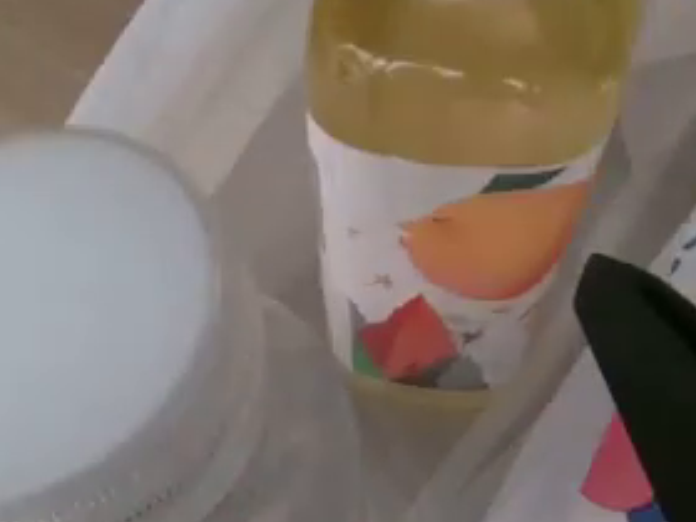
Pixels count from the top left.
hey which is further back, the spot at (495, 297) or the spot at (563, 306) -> It would be the spot at (563, 306).
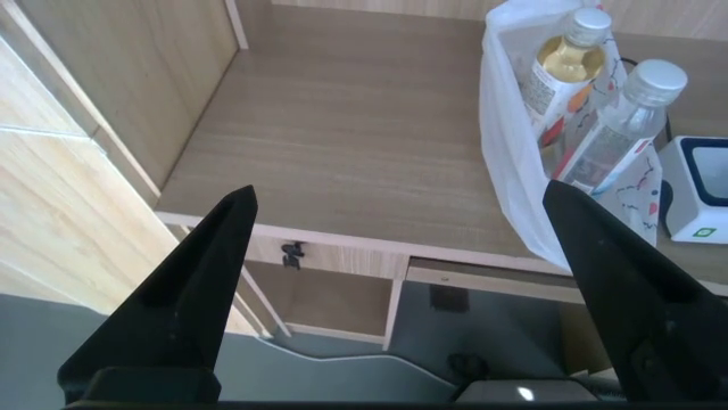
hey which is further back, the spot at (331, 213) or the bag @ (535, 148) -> It would be the spot at (331, 213).
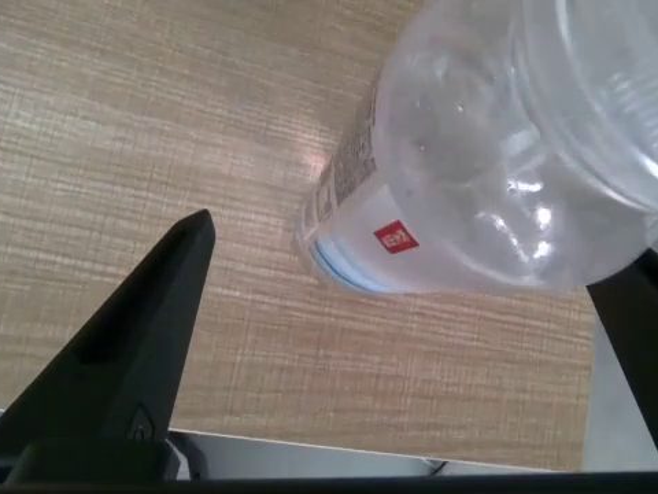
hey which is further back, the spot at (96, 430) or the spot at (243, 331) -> It would be the spot at (243, 331).
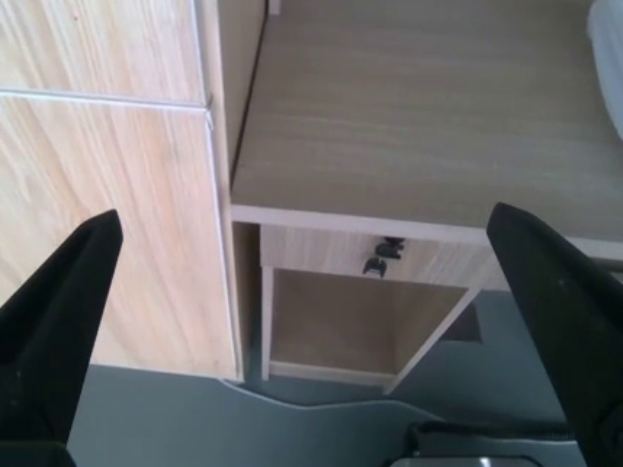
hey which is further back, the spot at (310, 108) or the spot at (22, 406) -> It would be the spot at (310, 108).
